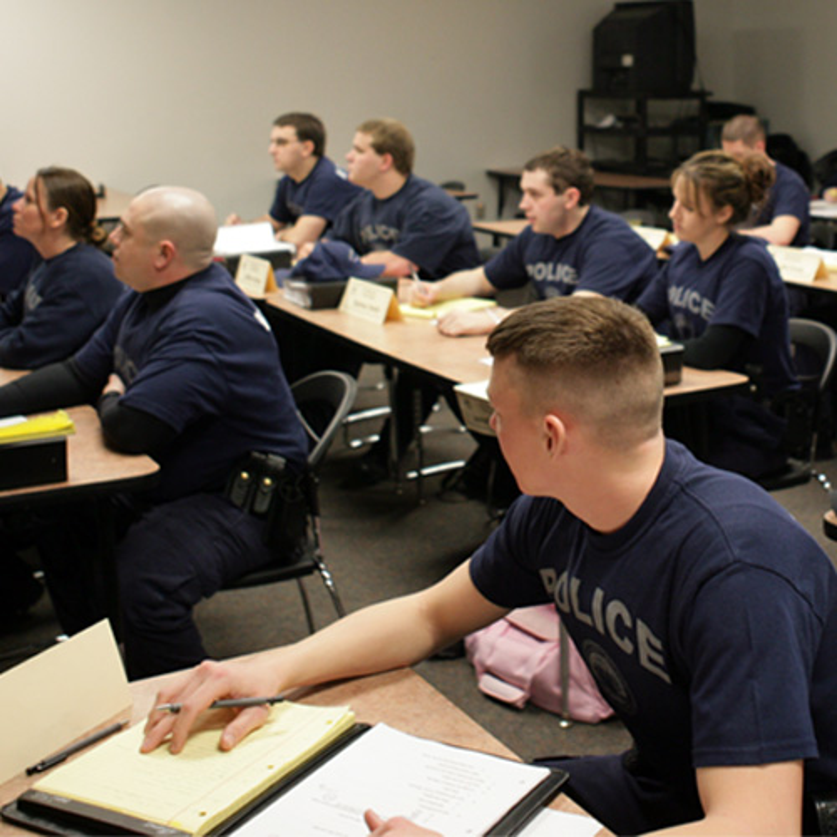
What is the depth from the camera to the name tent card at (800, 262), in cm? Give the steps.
Edge pixels: (767, 246), (826, 273)
True size across the view ≈ 24.7 cm
Size in the image = √((826 − 767)² + (273 − 246)²) = 65 px
Focal length ≈ 1060 px
Depth = focal length × true size / size in the image = 1060 × 24.7 / 65 = 402.8 cm
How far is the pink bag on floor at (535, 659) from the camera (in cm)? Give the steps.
Edge pixels: (522, 608), (589, 723)
True size across the view ≈ 32.4 cm
Size in the image = √((589 − 522)² + (723 − 608)²) = 133 px
Depth = focal length × true size / size in the image = 1060 × 32.4 / 133 = 258.2 cm
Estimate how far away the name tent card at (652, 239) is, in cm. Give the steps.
Edge pixels: (632, 226), (659, 252)
True size across the view ≈ 17.0 cm
Size in the image = √((659 − 632)² + (252 − 226)²) = 37 px
Depth = focal length × true size / size in the image = 1060 × 17.0 / 37 = 487.0 cm
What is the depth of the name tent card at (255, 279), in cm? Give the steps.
Edge pixels: (255, 256), (255, 299)
True size across the view ≈ 17.4 cm
Size in the image = 299 − 256 = 43 px
Depth = focal length × true size / size in the image = 1060 × 17.4 / 43 = 428.9 cm
